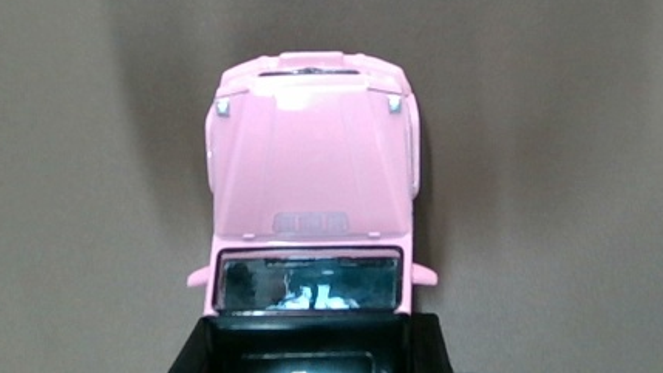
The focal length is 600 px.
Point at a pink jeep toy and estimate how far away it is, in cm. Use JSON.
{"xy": [312, 136], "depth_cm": 12.8}
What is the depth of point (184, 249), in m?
0.178
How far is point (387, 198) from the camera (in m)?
0.130
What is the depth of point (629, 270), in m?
0.175
